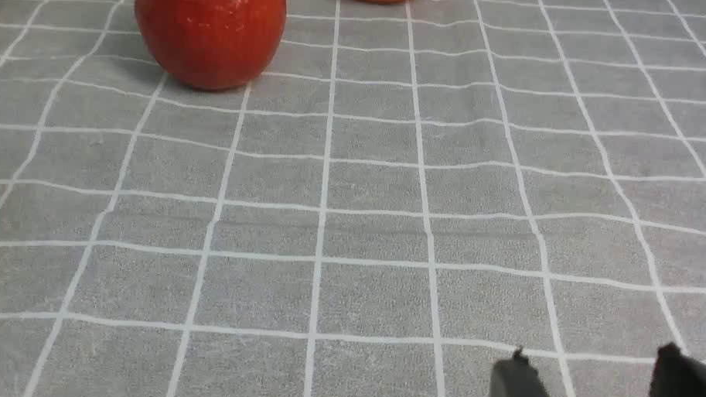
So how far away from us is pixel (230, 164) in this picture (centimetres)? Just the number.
34.4

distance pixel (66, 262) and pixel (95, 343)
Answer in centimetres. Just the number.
4.7

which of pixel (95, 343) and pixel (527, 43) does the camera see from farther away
pixel (527, 43)

